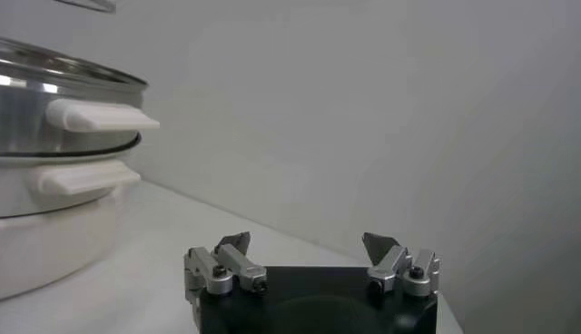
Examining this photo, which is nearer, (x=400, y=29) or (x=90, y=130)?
(x=90, y=130)

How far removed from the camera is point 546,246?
0.504 metres

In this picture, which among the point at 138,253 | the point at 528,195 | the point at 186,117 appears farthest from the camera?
the point at 186,117

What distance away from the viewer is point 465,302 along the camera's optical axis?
0.549 meters

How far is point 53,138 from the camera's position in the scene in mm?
256

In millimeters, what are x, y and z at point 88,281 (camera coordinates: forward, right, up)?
(332, -231, -128)

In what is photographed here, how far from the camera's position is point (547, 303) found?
519 millimetres

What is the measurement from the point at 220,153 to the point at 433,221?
0.426 m

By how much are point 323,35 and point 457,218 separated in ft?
1.319

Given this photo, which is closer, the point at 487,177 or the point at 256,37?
the point at 487,177

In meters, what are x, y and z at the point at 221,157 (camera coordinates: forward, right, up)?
(0.602, -0.146, 0.022)

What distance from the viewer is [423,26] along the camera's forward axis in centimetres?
49.0

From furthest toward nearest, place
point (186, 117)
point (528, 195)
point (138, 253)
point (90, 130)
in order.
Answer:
point (186, 117), point (528, 195), point (138, 253), point (90, 130)

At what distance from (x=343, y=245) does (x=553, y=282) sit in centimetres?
36.3

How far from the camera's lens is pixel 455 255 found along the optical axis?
0.538 meters

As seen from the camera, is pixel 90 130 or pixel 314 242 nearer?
pixel 90 130

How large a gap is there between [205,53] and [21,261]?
441mm

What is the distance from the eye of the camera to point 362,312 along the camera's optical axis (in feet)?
0.426

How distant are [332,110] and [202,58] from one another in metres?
0.274

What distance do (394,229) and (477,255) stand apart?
5.95 inches

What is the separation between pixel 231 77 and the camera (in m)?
0.573

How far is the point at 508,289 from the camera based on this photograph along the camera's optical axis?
529mm

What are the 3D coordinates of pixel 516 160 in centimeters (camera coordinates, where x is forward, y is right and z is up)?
(49.2, 37.1, 1.4)
